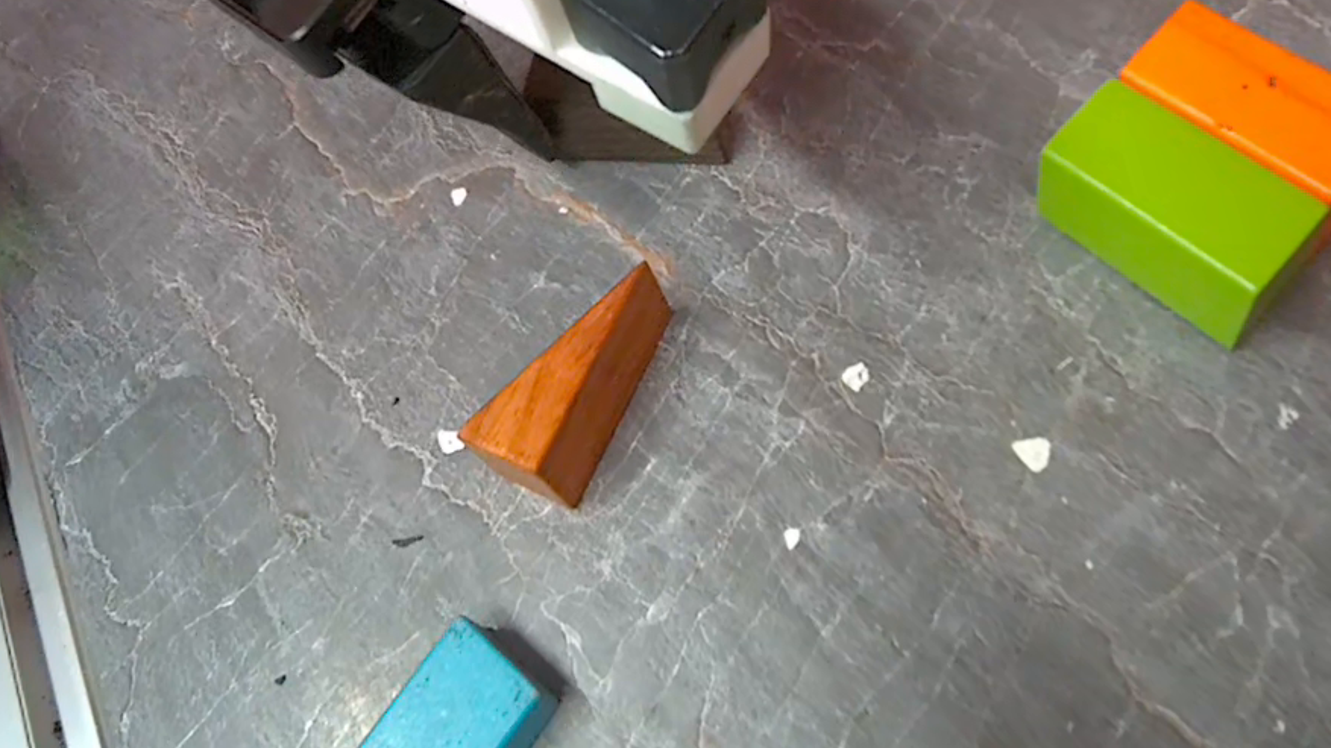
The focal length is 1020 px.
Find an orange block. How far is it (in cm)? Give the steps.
Location: (1243, 87)
Opposite edges: (1234, 146), (1294, 55)
Span in pixels = √((1294 - 1234)² + (146 - 55)²) = 109 px
Real span ≈ 2.8 cm
Depth = focal length · real span / span in pixels = 1020 · 2.8 / 109 = 26.2 cm
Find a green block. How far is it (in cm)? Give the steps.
Location: (1183, 214)
Opposite edges: (1063, 128), (1283, 281)
Span in pixels = √((1283 - 1063)² + (281 - 128)²) = 268 px
Real span ≈ 6.1 cm
Depth = focal length · real span / span in pixels = 1020 · 6.1 / 268 = 23.2 cm
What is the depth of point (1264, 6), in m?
0.301
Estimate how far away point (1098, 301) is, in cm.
27.0
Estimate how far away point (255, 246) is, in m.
0.343
